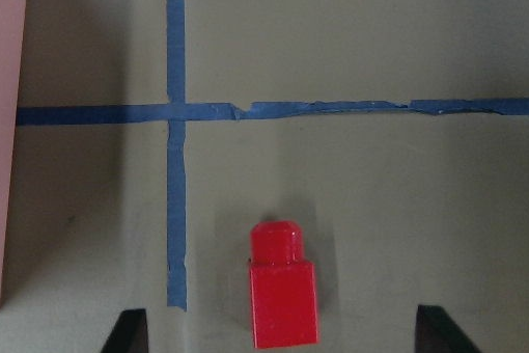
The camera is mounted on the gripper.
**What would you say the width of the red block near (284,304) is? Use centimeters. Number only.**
3

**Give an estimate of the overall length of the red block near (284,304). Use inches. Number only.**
2

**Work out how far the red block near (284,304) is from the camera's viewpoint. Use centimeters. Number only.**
23

